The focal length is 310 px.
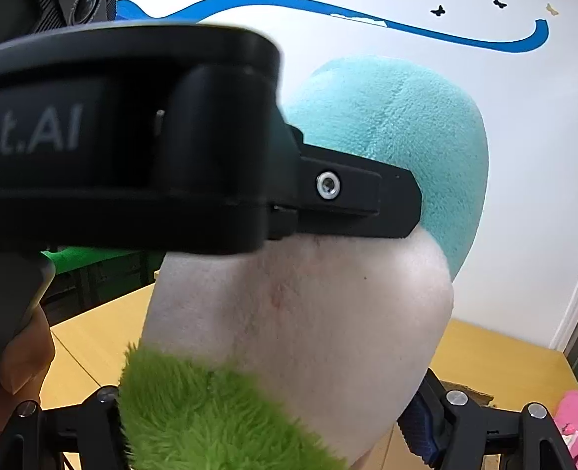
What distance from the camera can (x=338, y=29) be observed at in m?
0.86

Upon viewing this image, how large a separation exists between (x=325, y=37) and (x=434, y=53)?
36.6cm

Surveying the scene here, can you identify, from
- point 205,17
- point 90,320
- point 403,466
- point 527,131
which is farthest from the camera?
point 205,17

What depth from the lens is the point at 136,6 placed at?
3.903 feet

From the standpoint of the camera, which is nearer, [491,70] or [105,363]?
[105,363]

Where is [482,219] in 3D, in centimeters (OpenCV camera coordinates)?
(58.4, -5.3, 79.2)

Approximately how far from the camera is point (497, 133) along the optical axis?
72.1 cm

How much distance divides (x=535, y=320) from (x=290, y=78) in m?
1.18

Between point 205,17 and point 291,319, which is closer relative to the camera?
point 291,319

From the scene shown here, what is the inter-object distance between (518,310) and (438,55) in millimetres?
845

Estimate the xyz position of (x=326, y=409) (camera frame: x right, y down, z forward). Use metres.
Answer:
(0.010, 0.045, 0.070)

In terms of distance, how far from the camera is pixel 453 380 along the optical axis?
58.6 cm

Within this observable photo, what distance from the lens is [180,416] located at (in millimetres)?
61

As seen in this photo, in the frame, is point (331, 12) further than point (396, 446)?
Yes

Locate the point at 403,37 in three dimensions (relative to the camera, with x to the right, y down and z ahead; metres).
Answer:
(0.368, -0.634, 0.776)

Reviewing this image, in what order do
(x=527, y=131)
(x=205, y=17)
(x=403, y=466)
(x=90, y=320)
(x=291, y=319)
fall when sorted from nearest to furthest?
(x=291, y=319)
(x=403, y=466)
(x=90, y=320)
(x=527, y=131)
(x=205, y=17)

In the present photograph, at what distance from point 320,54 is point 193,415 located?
3.536ft

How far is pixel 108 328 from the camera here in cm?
58.9

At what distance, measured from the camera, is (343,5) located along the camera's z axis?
2.705ft

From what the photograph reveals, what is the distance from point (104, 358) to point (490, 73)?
1245mm

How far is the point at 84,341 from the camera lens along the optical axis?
1.718ft

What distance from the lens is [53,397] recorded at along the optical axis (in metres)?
0.36

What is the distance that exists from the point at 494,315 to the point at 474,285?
5.29 inches
